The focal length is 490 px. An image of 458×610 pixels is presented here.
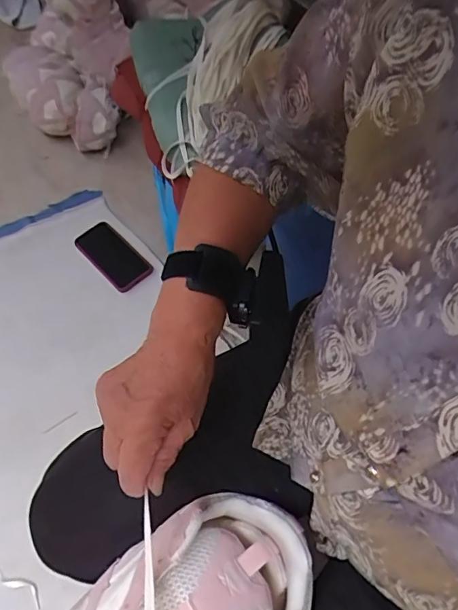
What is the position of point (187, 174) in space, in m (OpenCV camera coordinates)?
(-0.060, -0.188, 0.704)

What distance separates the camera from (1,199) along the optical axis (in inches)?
45.06

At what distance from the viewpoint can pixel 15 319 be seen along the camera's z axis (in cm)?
93.6

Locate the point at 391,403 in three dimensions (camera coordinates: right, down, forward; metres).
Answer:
(0.085, 0.052, 0.256)

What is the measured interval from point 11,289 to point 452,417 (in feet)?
2.958

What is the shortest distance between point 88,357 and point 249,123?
0.697 meters

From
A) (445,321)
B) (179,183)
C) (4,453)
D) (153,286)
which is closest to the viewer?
(445,321)

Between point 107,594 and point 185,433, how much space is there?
14.3cm

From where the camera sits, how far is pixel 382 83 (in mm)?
251

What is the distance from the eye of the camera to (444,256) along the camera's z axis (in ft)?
0.782

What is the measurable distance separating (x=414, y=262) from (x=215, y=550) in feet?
0.831

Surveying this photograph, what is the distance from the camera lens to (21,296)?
0.954 m

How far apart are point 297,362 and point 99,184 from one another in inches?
33.94

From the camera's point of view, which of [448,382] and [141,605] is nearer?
[448,382]

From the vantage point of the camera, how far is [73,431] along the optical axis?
83.0 centimetres

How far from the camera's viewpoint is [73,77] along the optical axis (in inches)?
46.07

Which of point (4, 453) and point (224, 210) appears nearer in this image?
point (224, 210)

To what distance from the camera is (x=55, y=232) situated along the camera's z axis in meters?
1.016

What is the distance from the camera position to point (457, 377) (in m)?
0.235

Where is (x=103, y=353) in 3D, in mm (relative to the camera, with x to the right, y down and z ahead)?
(-242, 94, 947)

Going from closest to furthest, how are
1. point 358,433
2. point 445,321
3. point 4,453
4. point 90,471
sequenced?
point 445,321 → point 358,433 → point 90,471 → point 4,453

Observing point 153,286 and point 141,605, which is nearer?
point 141,605
